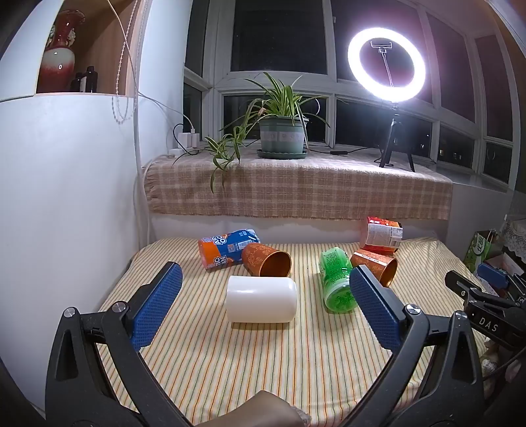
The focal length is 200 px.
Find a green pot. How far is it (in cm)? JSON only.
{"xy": [283, 131], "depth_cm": 50.8}
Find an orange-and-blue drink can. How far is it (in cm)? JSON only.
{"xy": [227, 248], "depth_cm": 38.5}
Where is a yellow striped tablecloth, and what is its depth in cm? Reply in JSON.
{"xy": [263, 361], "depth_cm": 20.8}
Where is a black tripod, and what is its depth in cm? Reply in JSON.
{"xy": [391, 138], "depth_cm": 47.6}
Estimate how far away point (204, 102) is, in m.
1.009
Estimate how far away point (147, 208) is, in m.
0.496
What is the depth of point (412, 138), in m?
1.074
